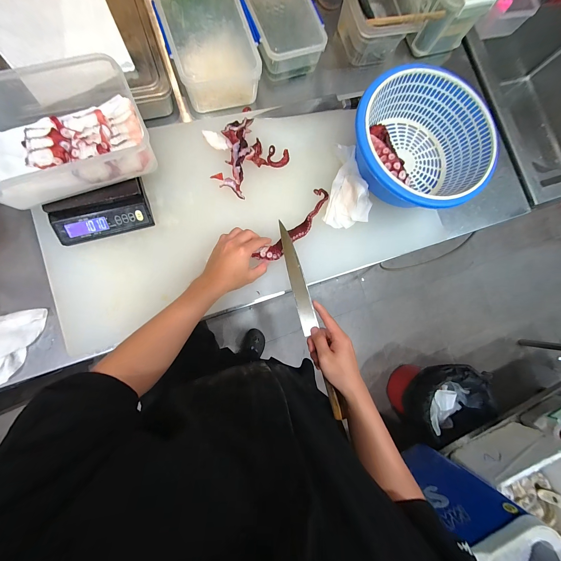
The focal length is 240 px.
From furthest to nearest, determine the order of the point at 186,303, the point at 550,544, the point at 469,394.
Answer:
1. the point at 469,394
2. the point at 550,544
3. the point at 186,303

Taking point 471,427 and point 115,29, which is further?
point 471,427

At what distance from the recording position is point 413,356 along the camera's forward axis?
1471 millimetres

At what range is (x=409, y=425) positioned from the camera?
1.129 m

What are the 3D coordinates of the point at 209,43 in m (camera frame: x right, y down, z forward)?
(-0.140, -0.469, 0.467)

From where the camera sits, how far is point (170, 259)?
0.459 metres

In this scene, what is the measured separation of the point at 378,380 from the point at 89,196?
5.088 feet

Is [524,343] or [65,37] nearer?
[65,37]

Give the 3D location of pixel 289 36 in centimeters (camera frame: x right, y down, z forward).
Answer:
(1.9, -51.3, 49.7)

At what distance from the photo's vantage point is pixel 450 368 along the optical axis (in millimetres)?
1094

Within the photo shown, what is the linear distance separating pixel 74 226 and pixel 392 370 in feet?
5.131

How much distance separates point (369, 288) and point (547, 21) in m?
1.155

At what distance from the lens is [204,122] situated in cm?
48.4

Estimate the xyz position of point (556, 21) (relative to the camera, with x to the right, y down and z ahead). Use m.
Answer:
(0.914, -0.859, 0.782)

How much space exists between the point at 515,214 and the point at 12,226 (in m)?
1.124

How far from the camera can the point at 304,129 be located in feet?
1.693

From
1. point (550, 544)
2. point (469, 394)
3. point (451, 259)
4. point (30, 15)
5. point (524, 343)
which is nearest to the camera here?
point (30, 15)

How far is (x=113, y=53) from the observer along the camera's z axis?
424mm

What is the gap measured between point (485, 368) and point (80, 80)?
2.155 meters

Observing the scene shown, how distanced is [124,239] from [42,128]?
0.681 ft

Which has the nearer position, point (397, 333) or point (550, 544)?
point (550, 544)

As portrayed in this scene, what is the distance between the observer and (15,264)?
435mm

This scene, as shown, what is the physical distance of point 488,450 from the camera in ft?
3.043
